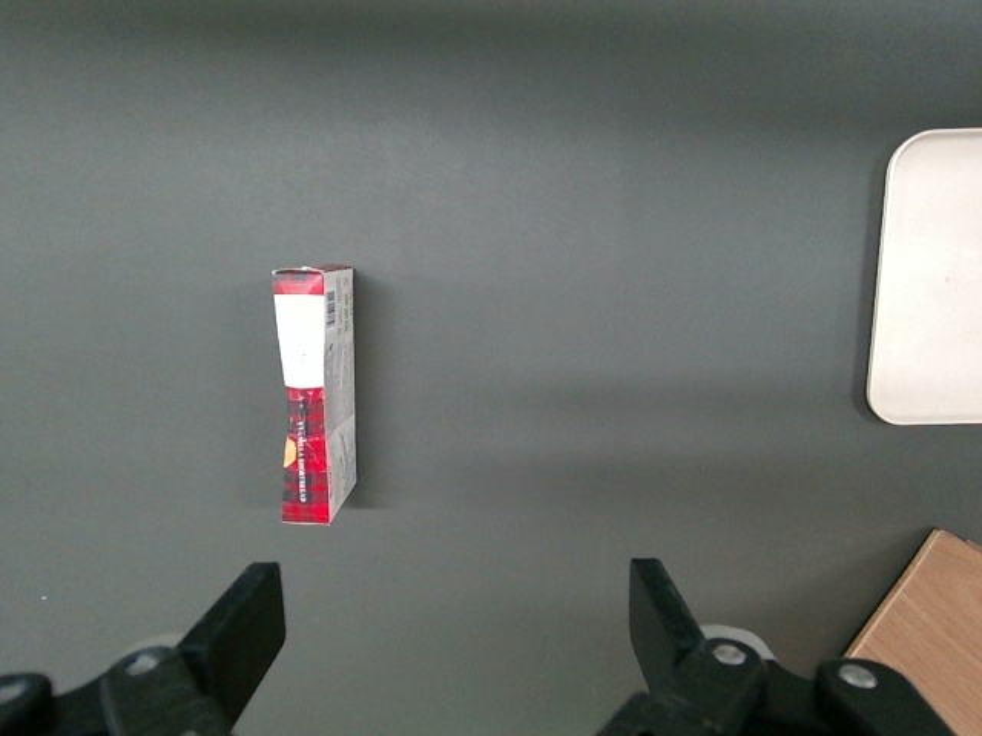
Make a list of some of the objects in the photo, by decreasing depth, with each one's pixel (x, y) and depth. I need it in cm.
white tray: [925, 367]; 55.1 cm
brown wooden block: [927, 627]; 55.0 cm
red and white box: [313, 305]; 43.9 cm

